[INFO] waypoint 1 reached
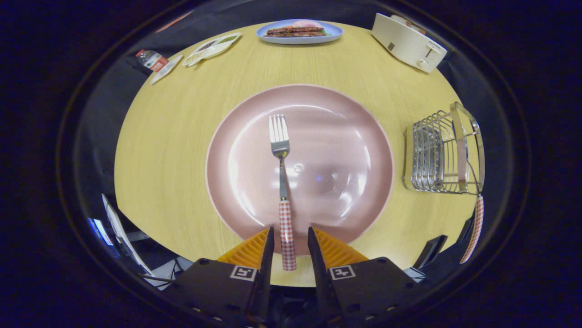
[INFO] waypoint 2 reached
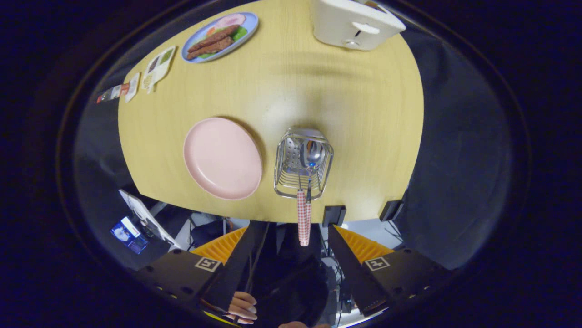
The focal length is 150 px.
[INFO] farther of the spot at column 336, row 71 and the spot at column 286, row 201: spot at column 286, row 201
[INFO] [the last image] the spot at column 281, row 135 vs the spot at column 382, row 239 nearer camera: spot at column 281, row 135
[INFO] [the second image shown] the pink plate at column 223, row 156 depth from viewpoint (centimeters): 29.5
